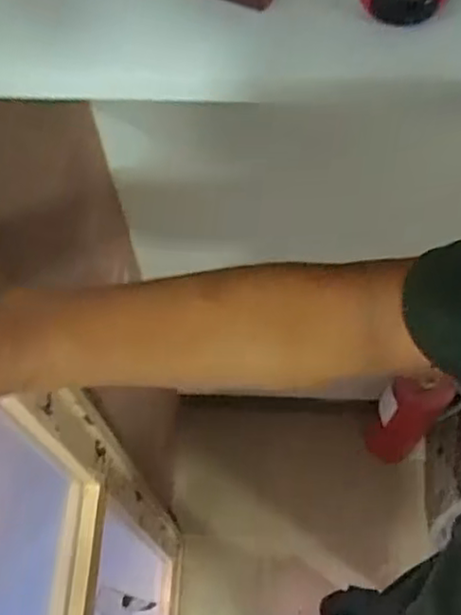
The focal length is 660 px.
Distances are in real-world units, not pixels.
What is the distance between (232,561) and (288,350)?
1.372m

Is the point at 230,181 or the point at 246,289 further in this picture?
the point at 230,181

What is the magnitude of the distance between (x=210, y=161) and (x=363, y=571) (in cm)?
122.6

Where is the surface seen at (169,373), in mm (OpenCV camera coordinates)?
(-35, 39, 384)

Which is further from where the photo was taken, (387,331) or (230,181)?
(230,181)

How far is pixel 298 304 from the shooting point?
16.24 inches

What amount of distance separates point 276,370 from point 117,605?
0.613 meters

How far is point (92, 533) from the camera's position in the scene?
0.847 m

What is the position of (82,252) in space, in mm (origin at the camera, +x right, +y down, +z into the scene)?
(-209, -77, 950)

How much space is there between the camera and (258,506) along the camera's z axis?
65.70 inches

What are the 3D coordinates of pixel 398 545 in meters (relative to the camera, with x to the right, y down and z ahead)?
(0.450, 0.640, 1.739)

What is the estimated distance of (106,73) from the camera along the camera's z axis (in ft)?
1.208

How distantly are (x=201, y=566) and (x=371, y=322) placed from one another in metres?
1.359

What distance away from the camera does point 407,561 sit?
1740 mm

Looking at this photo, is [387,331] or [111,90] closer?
[111,90]

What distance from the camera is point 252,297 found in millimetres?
403

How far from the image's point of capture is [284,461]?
1.664 m

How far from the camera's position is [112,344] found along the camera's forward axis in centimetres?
35.9

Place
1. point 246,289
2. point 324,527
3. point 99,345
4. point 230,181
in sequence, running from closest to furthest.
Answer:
point 99,345 < point 246,289 < point 230,181 < point 324,527

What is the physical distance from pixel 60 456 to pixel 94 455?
0.144ft

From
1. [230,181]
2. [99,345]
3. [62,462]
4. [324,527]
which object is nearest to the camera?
[99,345]

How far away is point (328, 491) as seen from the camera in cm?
171.1

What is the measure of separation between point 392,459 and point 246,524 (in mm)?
413
